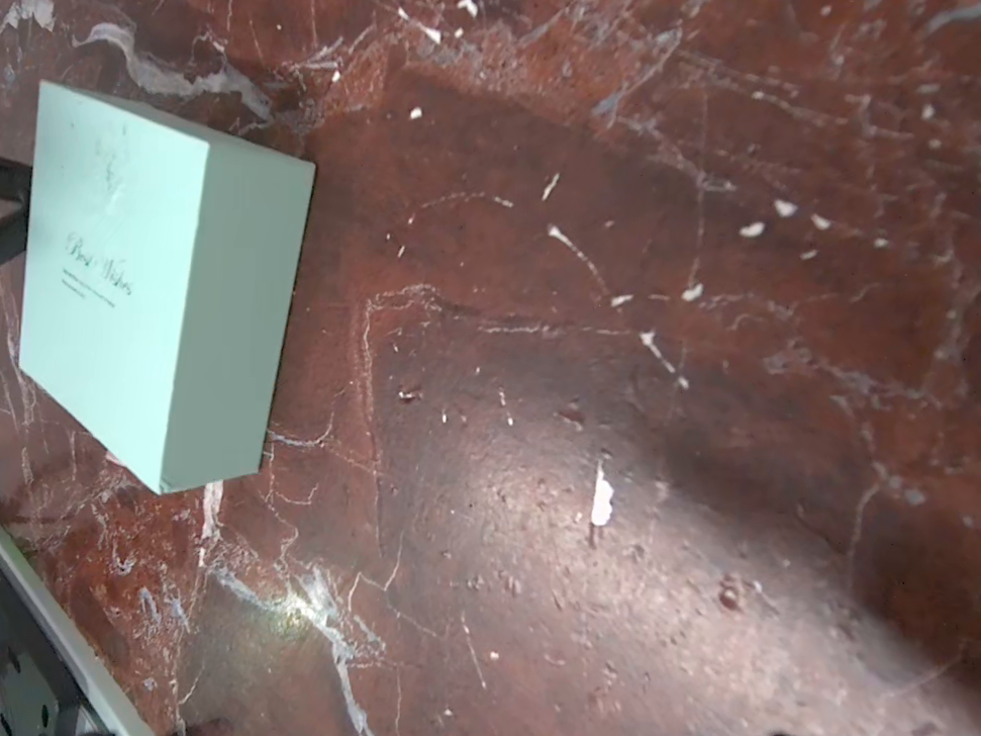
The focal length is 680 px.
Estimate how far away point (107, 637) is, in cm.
29.1
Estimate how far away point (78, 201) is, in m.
0.21
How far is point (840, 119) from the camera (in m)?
0.12
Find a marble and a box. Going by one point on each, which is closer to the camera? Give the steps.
Marble: pixel (850, 359), depth ≈ 11.7 cm
Box: pixel (170, 211), depth ≈ 17.8 cm
Comparison: 11.7 < 17.8
Closer to the camera: marble
